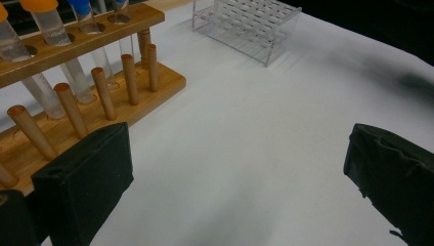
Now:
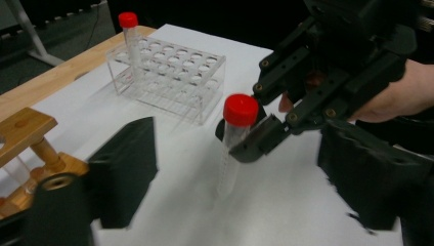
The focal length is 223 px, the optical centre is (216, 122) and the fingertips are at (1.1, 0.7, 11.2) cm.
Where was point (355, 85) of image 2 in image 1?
out of view
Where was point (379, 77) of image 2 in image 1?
out of view
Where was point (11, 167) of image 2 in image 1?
[124, 43]
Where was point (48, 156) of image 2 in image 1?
[146, 50]
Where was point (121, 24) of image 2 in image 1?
out of view
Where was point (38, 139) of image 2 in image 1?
[146, 29]
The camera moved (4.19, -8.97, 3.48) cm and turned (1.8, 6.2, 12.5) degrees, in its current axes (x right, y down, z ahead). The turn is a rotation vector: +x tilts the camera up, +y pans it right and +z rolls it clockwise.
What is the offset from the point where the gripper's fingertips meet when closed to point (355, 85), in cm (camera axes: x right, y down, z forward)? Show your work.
In image 1: out of view, so can't triangulate
Estimated depth ≈ 13.3 cm
Right of the camera = (x - centre x) · depth / focal length = (355 - 216) · 13.3 / 223 = 8.3 cm
Down from the camera = (y - centre y) · depth / focal length = (85 - 122) · 13.3 / 223 = -2.2 cm
From the fingertips = (right, down, depth) - fingertips = (8.3, -2.2, 13.3) - (1.1, 0.7, 11.2) = (7.2, -2.9, 2.1) cm
Would the fingertips close on that exact spot? no
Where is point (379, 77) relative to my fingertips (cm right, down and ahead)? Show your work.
In image 1: out of view, so can't triangulate
Estimated depth ≈ 13.3 cm
Right of the camera ≈ 9.9 cm
Down from the camera ≈ -2.8 cm
From the fingertips = (right, down, depth) - fingertips = (9.9, -2.8, 13.3) - (1.1, 0.7, 11.2) = (8.8, -3.5, 2.1) cm
Would the fingertips close on that exact spot? no
